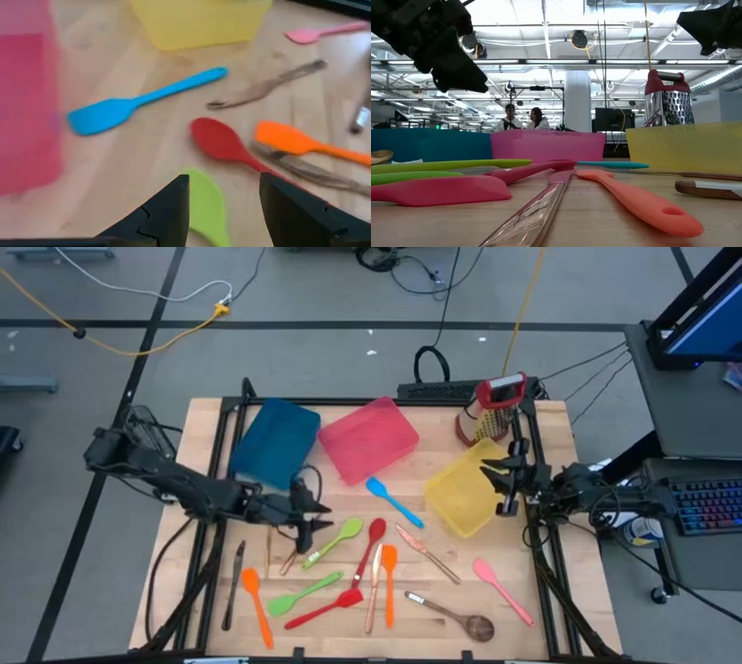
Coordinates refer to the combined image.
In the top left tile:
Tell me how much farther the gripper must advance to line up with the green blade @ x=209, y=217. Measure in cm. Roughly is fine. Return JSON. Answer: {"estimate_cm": 8}
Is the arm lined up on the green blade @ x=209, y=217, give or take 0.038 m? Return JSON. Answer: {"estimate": false}
